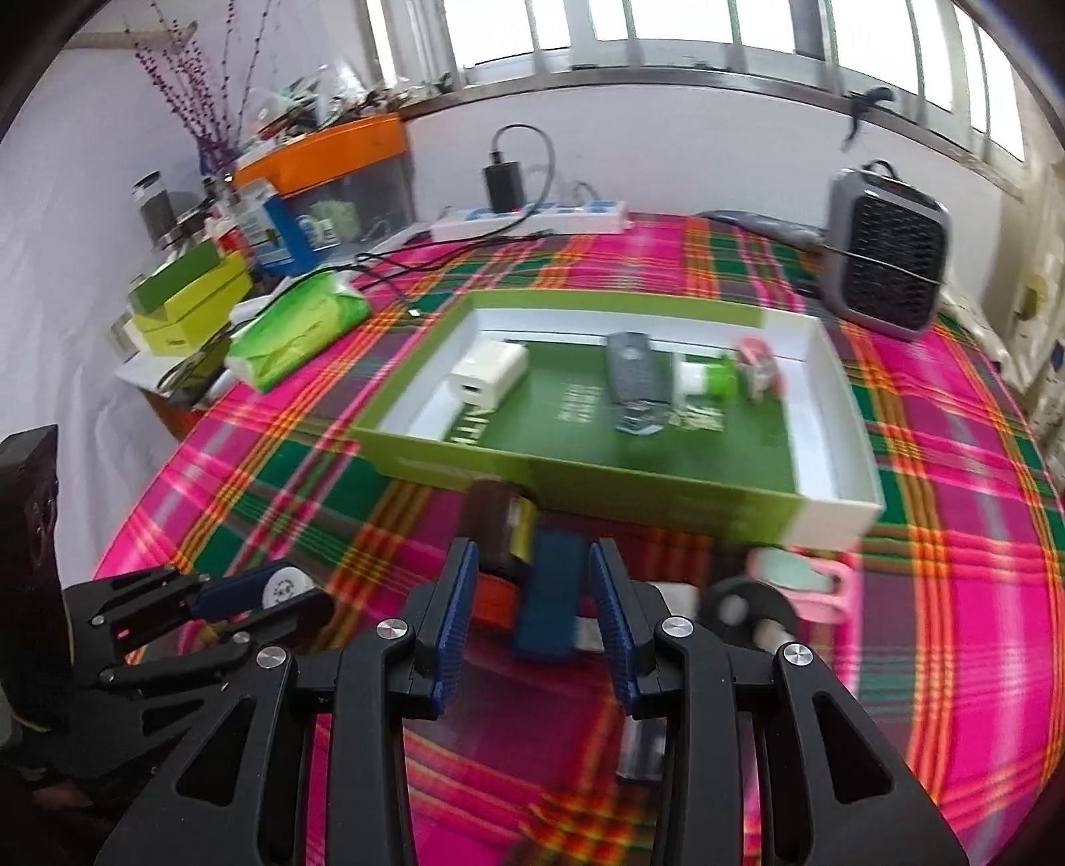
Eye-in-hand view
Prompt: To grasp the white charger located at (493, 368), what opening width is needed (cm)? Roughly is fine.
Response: 4 cm.

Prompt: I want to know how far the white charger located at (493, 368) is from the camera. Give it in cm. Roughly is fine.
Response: 23 cm.

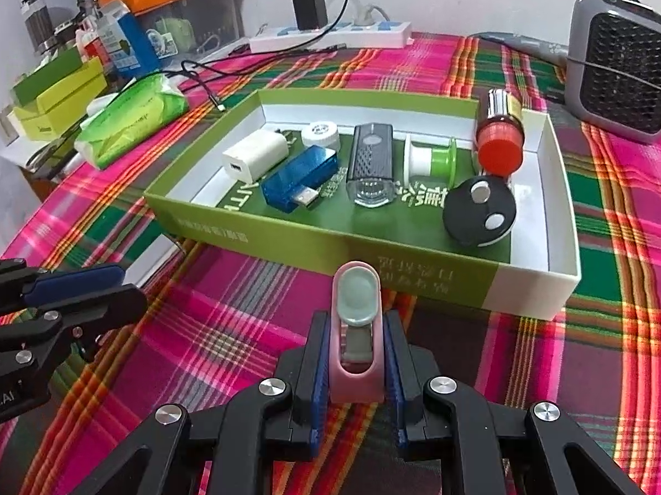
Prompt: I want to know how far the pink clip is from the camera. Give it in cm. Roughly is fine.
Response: 10 cm.

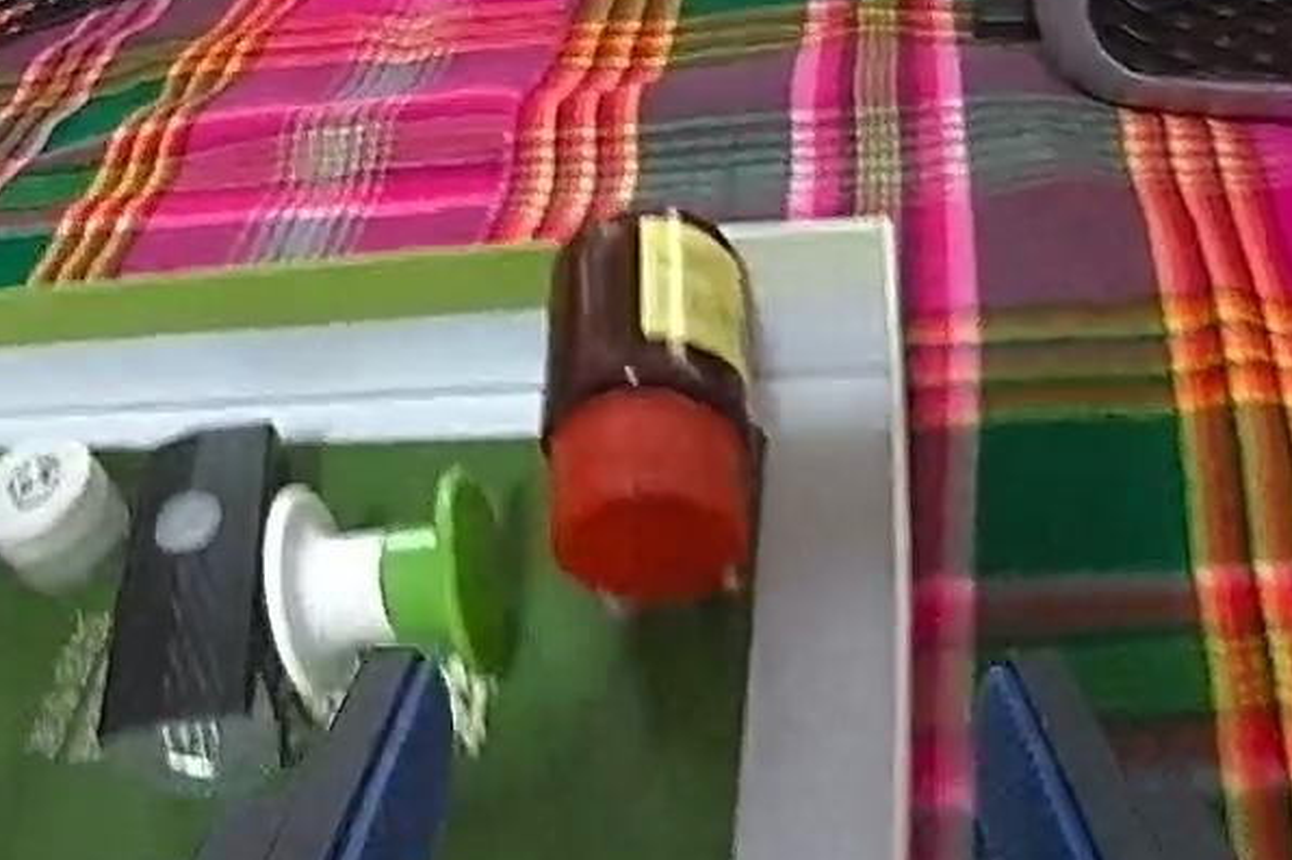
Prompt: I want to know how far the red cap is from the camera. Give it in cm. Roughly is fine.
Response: 18 cm.

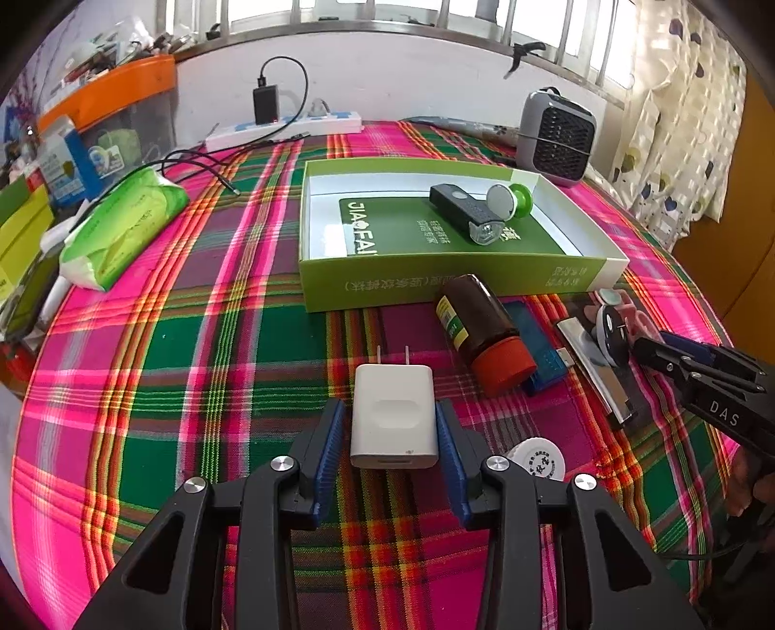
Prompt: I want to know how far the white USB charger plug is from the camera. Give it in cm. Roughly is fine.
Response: 11 cm.

